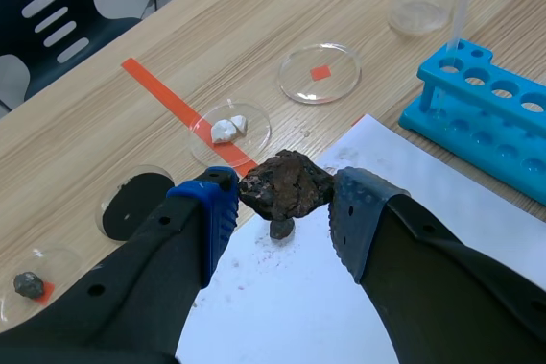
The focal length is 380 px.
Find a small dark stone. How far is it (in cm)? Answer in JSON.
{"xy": [29, 284], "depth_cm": 35.4}
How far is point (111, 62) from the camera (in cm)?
54.7
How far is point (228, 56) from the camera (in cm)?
49.5
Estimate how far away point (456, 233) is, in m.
0.308
